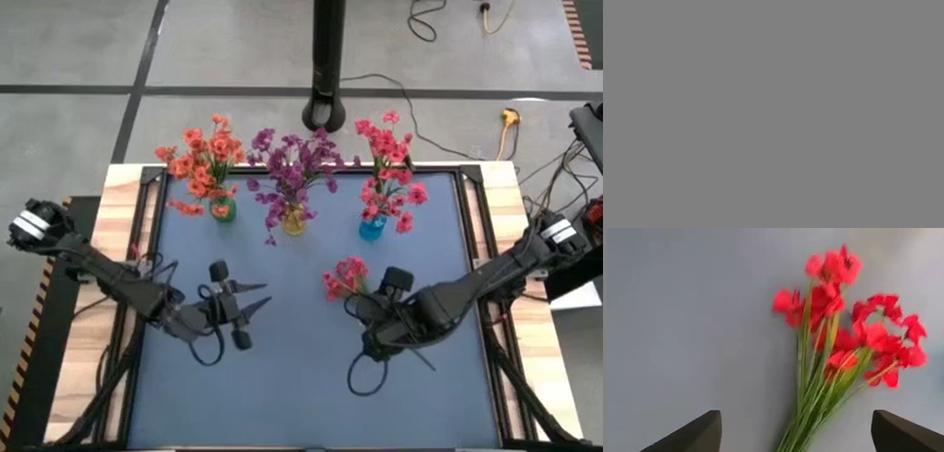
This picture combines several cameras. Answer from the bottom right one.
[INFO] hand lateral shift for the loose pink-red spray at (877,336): Right by 0.069 meters
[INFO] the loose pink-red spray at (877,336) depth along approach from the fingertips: 0.120 meters
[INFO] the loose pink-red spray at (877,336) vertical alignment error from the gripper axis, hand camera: Up by 0.010 meters
